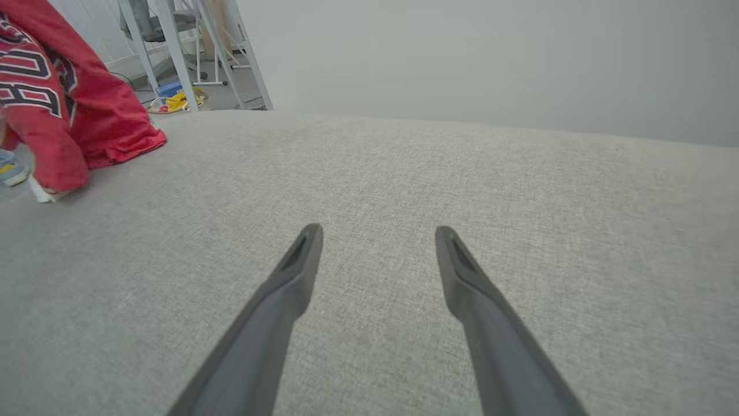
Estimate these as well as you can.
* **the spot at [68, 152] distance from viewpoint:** 0.30m.
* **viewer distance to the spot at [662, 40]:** 0.35m.
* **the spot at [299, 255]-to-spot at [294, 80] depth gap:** 0.60m.
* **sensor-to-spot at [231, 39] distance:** 2.65m.
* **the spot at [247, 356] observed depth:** 0.06m.
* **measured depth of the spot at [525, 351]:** 0.06m.
